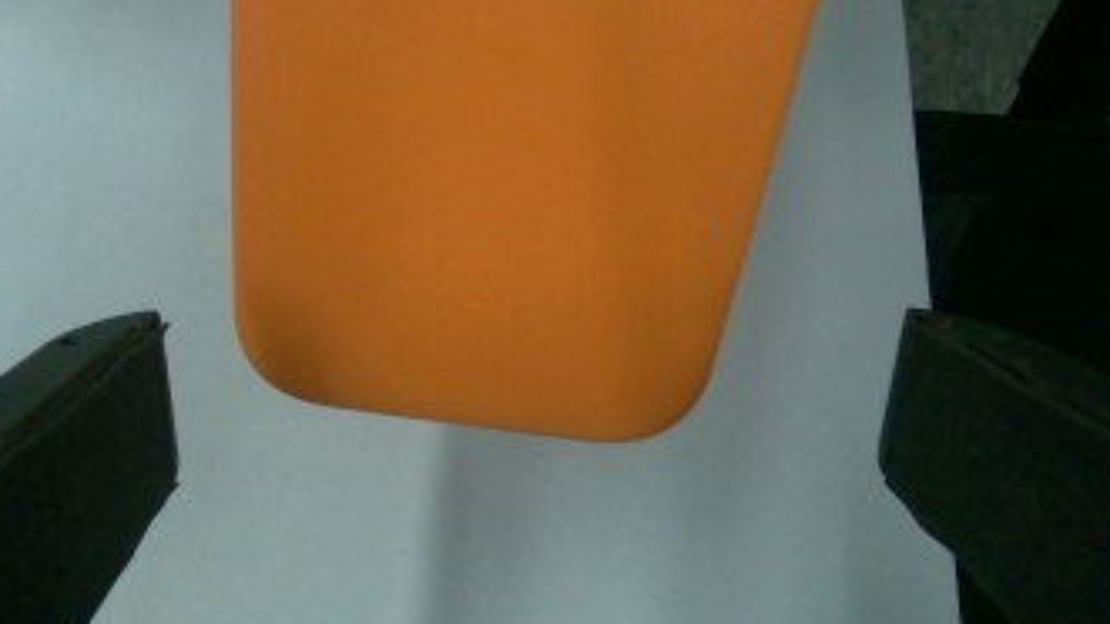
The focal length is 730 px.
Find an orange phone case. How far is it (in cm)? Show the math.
Position in the image: (521, 48)
Endpoints: (236, 164), (766, 164)
Span in the image = 766 - 236 = 530 px
True span ≈ 7.3 cm
Distance = focal length * true span / span in the image = 730 * 7.3 / 530 = 10.1 cm
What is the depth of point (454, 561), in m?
0.175
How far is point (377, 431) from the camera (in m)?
0.190
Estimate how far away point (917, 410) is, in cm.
7.6
